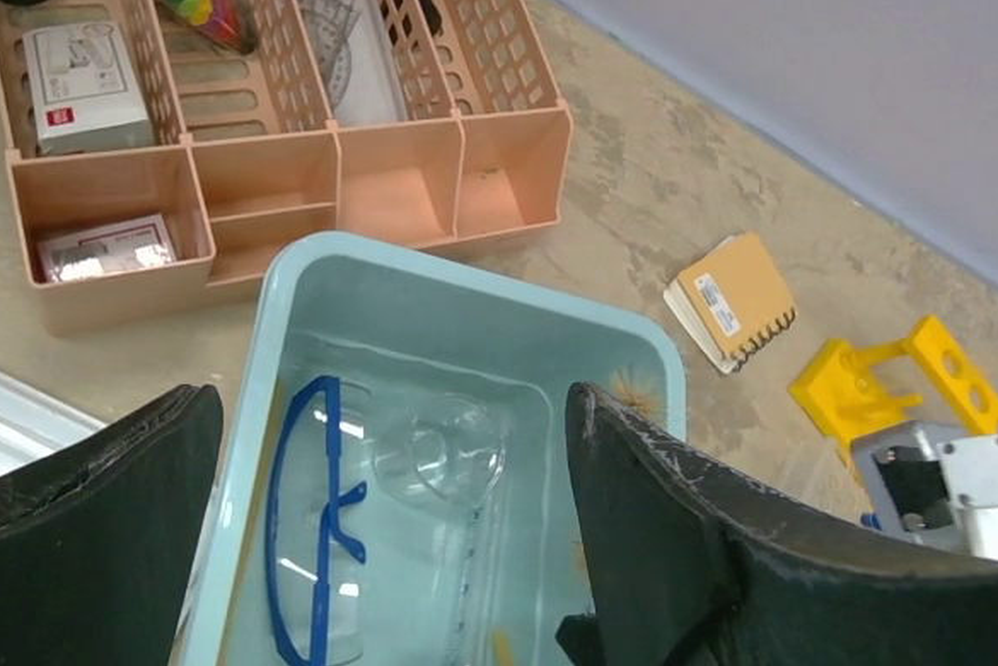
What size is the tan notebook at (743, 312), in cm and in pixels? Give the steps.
True size ≈ 8.3 cm
Edges: (704, 259), (765, 343)
Size in the image = √((765 - 704)² + (343 - 259)²) = 104 px
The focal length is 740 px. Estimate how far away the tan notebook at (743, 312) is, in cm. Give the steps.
Depth = focal length × true size / size in the image = 740 × 8.3 / 104 = 59.1 cm
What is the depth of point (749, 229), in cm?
63.5
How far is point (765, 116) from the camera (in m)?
0.684
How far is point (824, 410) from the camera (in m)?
0.581
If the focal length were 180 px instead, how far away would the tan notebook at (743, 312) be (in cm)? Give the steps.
Depth = focal length × true size / size in the image = 180 × 8.3 / 104 = 14.4 cm
